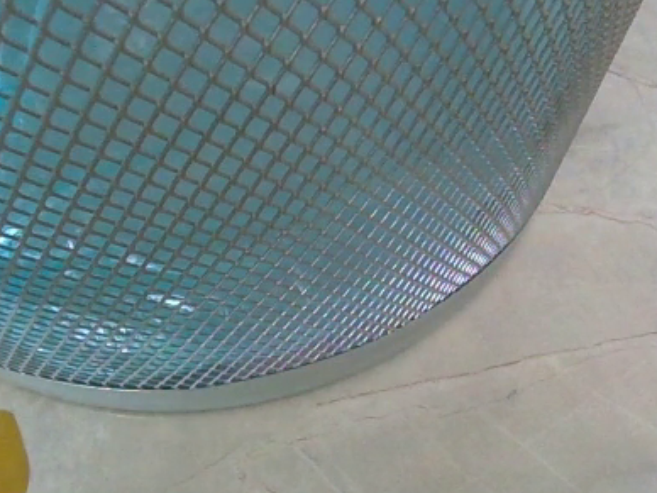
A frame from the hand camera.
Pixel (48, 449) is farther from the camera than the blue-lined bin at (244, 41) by 8 centimeters.
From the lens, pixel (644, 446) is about 15 centimeters away.
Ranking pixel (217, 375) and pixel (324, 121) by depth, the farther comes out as pixel (217, 375).
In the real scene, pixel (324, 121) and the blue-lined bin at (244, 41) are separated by 2 centimeters, point to point.
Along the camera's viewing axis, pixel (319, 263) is 12 centimeters out.
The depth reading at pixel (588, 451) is 15 centimeters.
